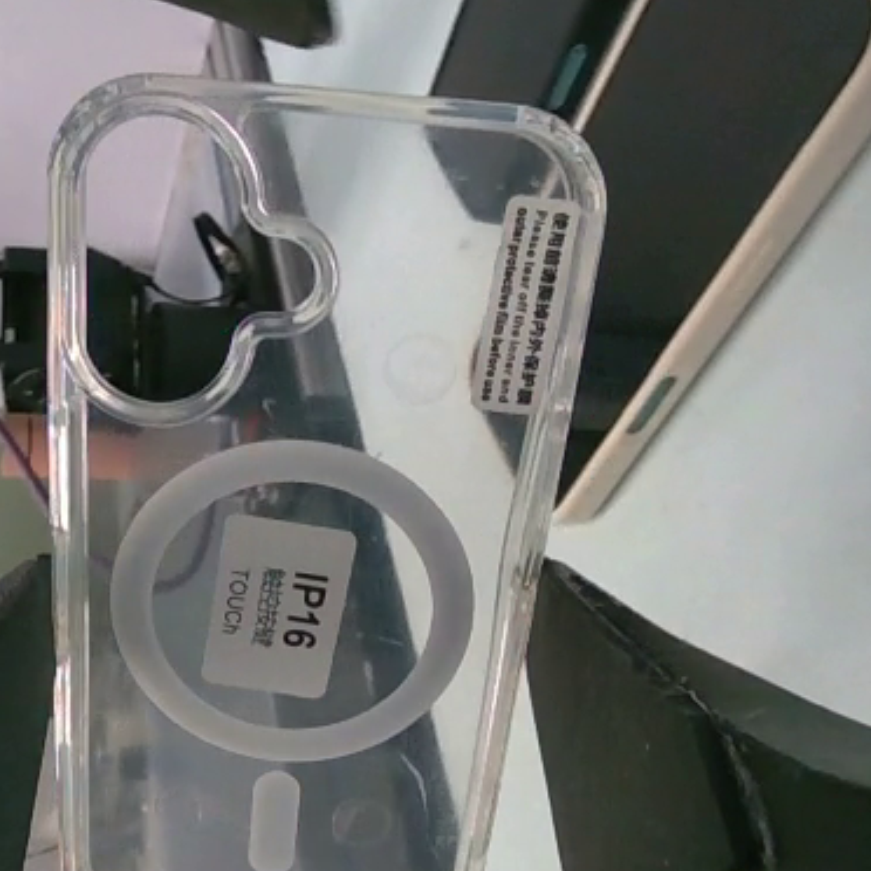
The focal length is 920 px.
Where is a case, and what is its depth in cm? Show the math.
Position in the image: (303, 544)
Opposite edges: (51, 506), (541, 546)
Span in the image = √((541 − 51)² + (546 − 506)²) = 492 px
True span ≈ 7.6 cm
Distance from the camera = focal length × true span / span in the image = 920 × 7.6 / 492 = 14.2 cm
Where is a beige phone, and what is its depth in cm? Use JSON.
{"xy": [766, 50], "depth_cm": 18.8}
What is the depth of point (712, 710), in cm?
8.4
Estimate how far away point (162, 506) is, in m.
0.14
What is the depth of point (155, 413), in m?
0.14
